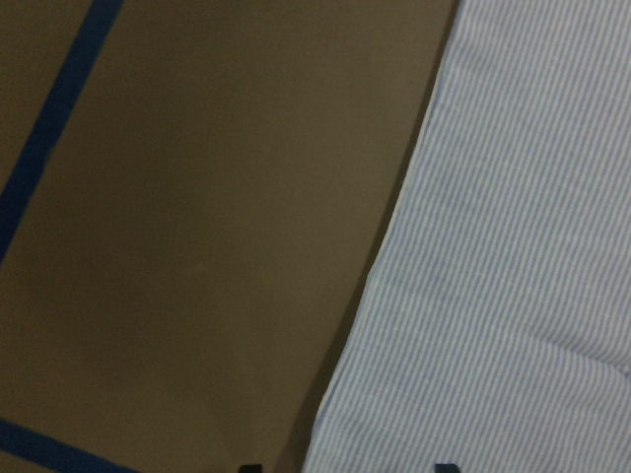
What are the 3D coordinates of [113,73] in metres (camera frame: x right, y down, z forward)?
(-0.073, -0.060, 0.166)

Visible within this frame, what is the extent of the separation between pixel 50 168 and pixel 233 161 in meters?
0.064

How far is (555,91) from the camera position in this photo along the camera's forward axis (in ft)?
0.581

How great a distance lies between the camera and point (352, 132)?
0.563ft

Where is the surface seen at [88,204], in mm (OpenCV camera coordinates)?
(-81, -12, 163)

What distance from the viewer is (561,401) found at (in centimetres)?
17.1

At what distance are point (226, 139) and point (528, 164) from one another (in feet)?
0.376

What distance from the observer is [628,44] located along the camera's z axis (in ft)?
0.587

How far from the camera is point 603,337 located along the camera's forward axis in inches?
6.75

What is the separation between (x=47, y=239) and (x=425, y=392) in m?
0.146

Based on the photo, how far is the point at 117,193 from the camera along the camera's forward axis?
16.4 cm

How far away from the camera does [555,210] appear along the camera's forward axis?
17.4 centimetres

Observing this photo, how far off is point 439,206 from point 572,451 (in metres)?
0.104

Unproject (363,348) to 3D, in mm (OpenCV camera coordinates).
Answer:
(17, 39, 166)

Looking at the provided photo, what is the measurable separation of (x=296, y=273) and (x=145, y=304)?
2.15 inches

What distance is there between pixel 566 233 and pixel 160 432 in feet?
0.544

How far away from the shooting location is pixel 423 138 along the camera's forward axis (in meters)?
0.172

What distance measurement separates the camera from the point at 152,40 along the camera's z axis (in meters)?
0.168
